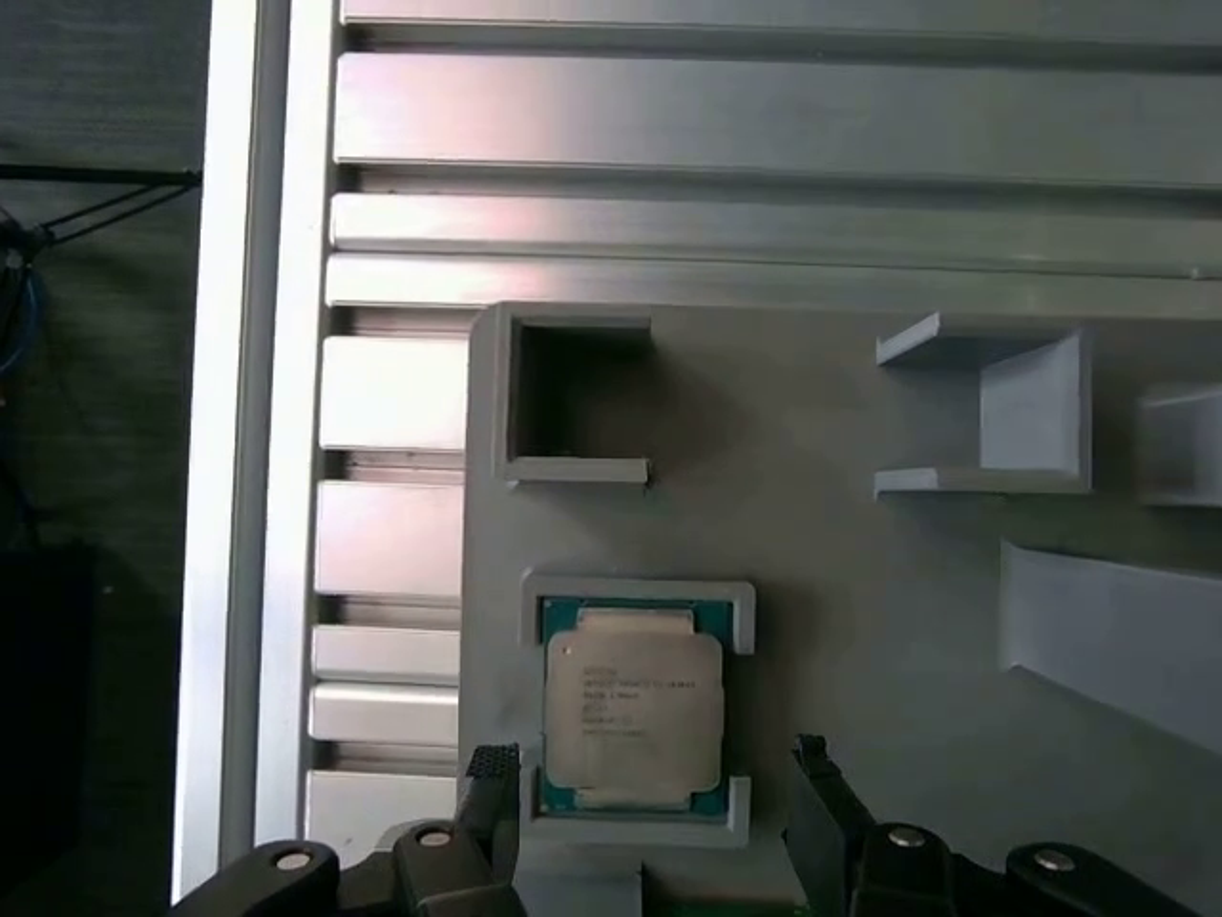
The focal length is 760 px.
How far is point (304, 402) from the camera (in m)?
0.209
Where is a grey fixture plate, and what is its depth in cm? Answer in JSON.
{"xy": [766, 415], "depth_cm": 19.9}
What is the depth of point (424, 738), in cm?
20.7
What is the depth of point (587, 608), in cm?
18.8
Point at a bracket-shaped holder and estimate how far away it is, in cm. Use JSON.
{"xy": [1028, 367], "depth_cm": 17.5}
